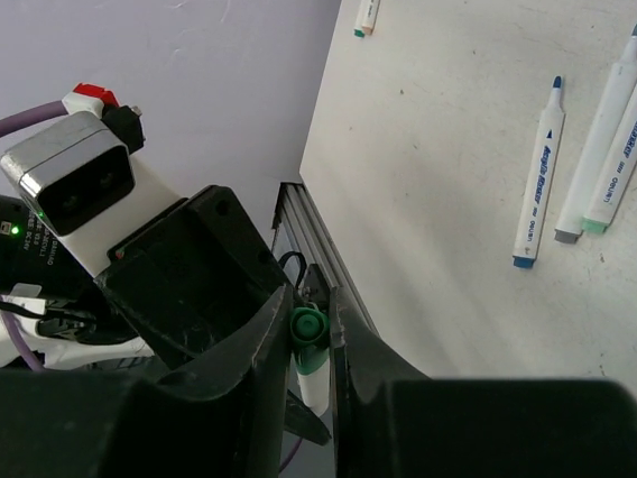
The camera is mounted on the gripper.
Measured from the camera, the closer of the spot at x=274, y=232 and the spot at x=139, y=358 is the spot at x=139, y=358.
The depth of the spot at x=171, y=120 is sixty-eight centimetres.
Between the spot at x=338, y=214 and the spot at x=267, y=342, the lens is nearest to the spot at x=267, y=342.
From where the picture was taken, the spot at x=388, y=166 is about forty-four centimetres away.
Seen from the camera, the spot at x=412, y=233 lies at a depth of thirty-nine centimetres.
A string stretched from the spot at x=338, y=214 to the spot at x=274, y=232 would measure thirty centimetres.
